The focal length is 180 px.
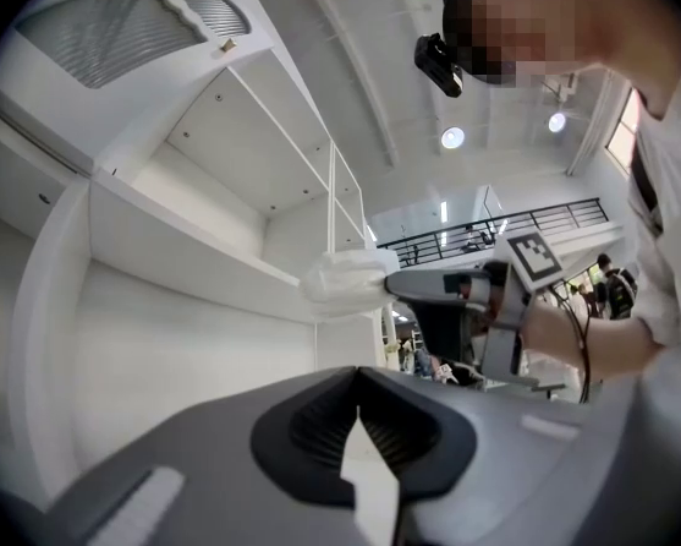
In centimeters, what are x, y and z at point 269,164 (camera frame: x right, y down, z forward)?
(-17.9, -27.0, 41.1)

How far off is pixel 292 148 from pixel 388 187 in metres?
4.631

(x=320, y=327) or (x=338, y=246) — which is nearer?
(x=320, y=327)

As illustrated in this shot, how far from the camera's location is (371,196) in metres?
4.640

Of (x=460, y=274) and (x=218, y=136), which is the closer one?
(x=460, y=274)

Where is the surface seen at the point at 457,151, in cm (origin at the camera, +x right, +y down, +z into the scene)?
(251.0, -267.2, 314.8)

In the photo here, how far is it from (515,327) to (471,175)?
16.316ft

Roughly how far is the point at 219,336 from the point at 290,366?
0.259m

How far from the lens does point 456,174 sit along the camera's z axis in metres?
3.614

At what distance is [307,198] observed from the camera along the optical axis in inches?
20.88

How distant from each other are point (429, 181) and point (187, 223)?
495.5cm

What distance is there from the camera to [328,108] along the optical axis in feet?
9.794

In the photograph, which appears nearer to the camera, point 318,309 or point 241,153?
point 318,309

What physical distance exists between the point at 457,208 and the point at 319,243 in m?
5.170

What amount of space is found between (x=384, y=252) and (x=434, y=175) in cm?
484.2

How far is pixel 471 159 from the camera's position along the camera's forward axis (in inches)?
128.91

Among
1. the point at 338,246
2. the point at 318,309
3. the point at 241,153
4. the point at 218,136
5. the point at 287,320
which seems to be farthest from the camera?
the point at 338,246

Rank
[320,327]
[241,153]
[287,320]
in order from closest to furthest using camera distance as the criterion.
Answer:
[241,153] → [287,320] → [320,327]

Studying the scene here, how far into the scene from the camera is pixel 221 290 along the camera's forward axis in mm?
306

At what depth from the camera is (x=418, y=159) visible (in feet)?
12.119

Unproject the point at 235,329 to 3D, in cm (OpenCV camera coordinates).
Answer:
(-25.6, 13.7, 40.7)

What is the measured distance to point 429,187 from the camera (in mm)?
4037

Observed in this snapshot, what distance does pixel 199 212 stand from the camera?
0.380 meters
